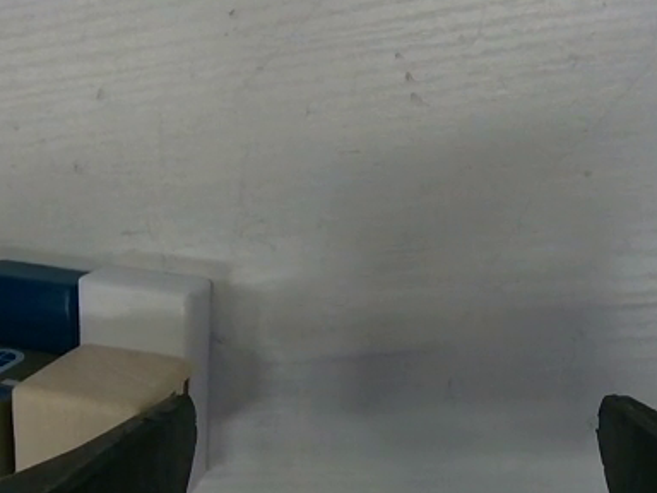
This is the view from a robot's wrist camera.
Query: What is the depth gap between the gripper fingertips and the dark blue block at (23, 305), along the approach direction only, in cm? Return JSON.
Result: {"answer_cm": 3}
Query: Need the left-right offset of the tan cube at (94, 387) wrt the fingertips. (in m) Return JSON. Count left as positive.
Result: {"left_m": 0.07}
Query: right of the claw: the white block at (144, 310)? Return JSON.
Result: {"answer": false}
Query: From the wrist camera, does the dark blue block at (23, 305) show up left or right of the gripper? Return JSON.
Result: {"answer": "left"}
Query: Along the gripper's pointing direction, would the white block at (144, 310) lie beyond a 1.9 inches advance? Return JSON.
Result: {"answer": false}
